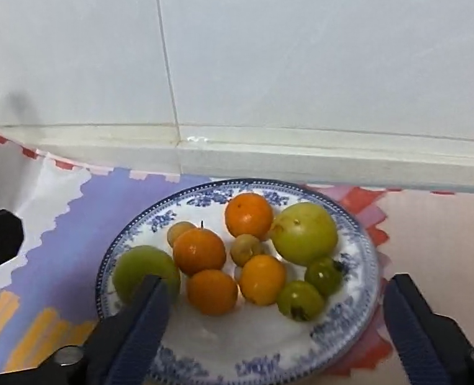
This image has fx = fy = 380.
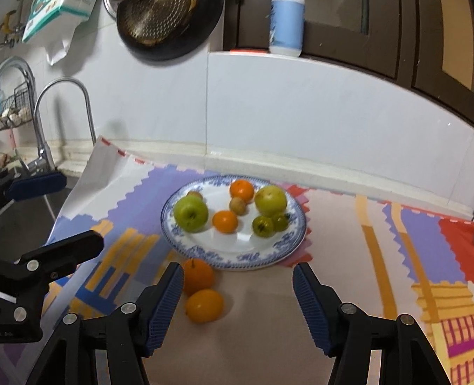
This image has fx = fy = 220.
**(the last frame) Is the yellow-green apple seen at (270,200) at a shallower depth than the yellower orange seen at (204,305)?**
nope

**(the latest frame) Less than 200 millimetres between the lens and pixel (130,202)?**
nope

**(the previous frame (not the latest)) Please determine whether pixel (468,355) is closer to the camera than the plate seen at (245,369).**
yep

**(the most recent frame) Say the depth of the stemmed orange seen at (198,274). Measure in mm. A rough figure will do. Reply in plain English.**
201 millimetres from the camera.

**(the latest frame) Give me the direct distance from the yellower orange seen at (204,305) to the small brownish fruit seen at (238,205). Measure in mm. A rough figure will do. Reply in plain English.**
approx 171 millimetres

